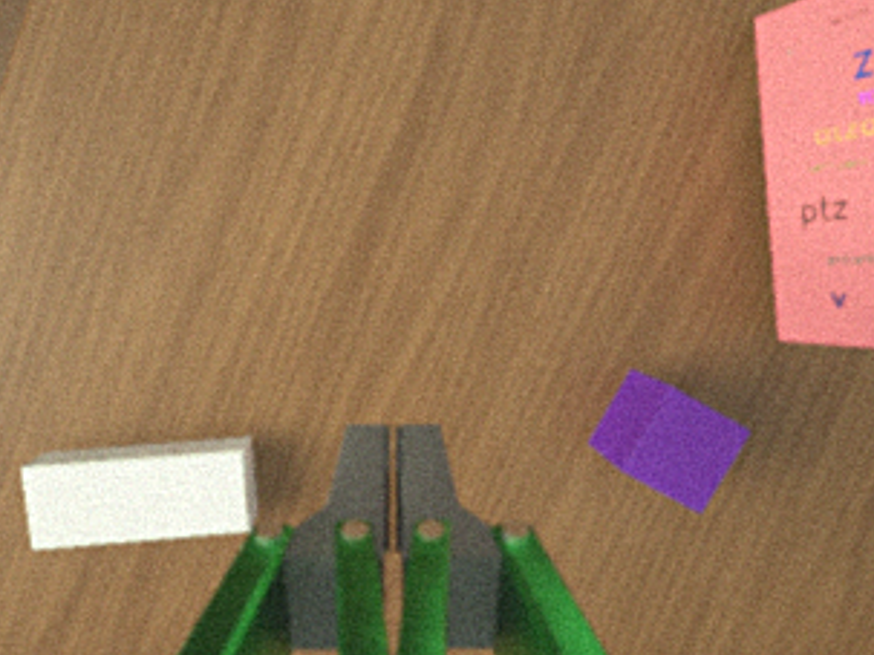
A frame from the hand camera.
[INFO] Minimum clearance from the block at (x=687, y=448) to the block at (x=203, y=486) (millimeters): 136
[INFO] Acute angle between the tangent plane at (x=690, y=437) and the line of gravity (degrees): 90
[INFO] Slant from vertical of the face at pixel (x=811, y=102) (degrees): 21
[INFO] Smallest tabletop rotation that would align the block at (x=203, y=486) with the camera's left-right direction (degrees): 3
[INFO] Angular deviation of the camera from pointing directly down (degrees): 10
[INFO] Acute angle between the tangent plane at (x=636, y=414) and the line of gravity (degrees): 1
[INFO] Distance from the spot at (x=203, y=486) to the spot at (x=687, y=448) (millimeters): 176
